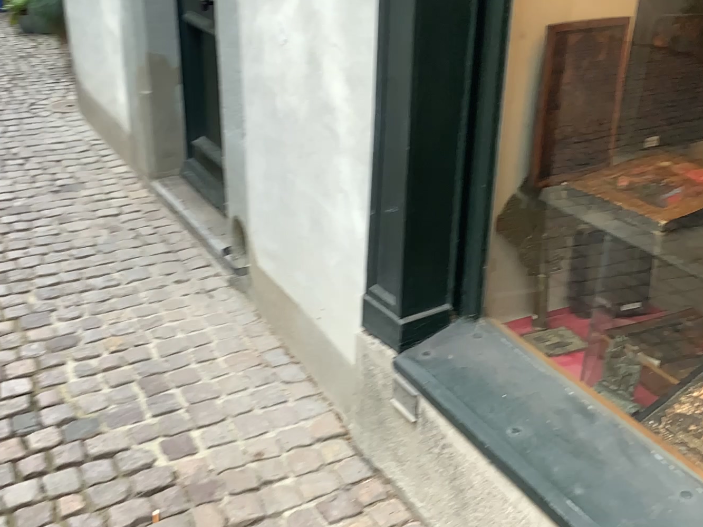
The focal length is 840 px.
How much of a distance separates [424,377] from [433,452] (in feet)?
0.59

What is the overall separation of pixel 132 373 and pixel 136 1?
209 cm

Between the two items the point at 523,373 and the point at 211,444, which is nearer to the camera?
the point at 523,373

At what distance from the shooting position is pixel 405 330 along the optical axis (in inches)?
82.4

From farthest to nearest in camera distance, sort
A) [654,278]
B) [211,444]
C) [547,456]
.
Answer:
[211,444]
[654,278]
[547,456]

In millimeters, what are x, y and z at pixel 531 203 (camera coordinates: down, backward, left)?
(-146, -2047, -439)

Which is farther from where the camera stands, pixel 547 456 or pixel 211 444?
pixel 211 444

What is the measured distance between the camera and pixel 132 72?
4.26 metres

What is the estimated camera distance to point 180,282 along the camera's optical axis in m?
3.30

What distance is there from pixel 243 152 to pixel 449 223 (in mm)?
1365

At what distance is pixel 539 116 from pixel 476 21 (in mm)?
277

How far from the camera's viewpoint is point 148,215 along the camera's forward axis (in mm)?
3933

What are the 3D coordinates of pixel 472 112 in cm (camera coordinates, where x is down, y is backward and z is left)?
(-34, -190, -27)

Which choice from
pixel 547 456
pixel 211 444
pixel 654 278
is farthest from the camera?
pixel 211 444

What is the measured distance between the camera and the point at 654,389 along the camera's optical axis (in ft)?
6.13

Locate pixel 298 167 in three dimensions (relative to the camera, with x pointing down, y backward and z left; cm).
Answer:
(-29, -257, 16)

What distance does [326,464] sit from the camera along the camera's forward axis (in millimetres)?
2259

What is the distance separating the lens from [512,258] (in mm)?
2109

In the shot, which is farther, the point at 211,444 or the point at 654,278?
the point at 211,444

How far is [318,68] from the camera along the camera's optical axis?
2323 mm

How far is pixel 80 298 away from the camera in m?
3.18

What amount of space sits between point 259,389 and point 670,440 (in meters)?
1.32

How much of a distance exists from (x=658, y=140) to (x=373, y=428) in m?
1.05
